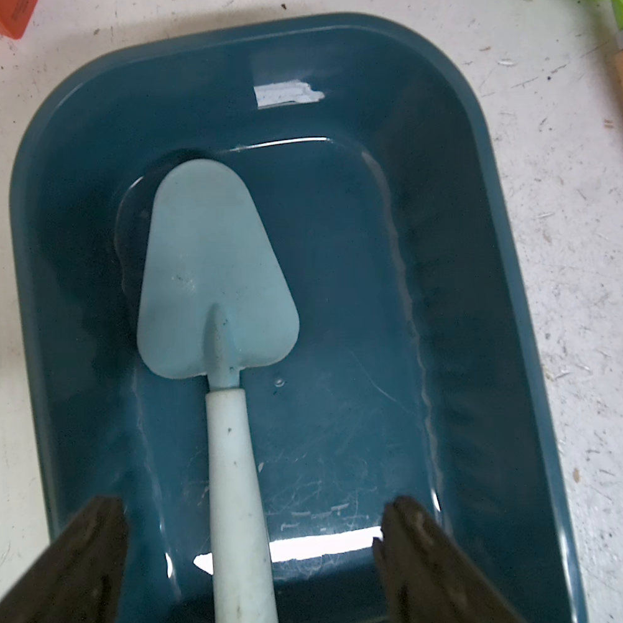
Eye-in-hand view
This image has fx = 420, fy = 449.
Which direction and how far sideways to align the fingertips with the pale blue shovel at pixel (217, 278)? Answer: left: 1.7 centimeters
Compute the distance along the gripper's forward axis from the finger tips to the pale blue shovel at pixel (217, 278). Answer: 11.0 centimeters
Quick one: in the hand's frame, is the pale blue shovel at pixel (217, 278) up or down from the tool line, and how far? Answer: up: 0.2 centimeters
